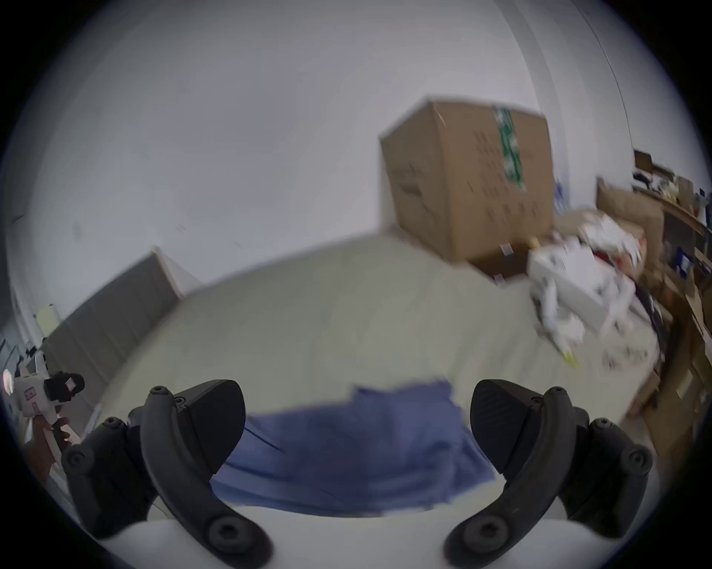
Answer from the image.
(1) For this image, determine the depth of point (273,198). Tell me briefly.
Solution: Roughly 100.3 cm.
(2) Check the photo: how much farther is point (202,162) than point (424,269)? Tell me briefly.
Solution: Roughly 17.7 cm.
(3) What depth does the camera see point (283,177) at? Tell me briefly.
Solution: Approximately 96.0 cm.
